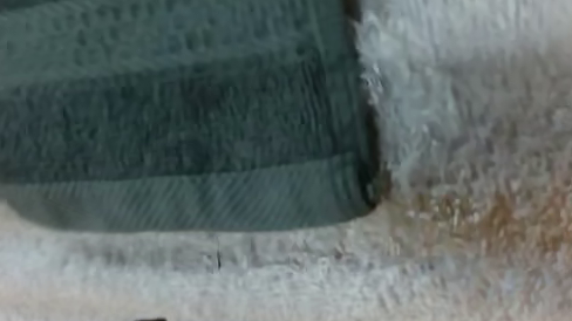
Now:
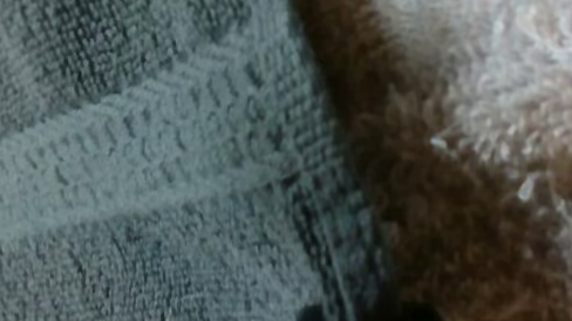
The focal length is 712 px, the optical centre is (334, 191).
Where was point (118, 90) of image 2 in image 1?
out of view
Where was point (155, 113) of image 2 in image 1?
out of view
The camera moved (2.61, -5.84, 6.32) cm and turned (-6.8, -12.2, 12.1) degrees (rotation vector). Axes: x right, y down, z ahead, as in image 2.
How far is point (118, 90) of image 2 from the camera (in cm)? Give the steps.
Match in image 1: out of view, so can't triangulate
Estimated depth ≈ 14.3 cm
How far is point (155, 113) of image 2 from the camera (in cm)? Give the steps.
Match in image 1: out of view, so can't triangulate
Estimated depth ≈ 13.8 cm
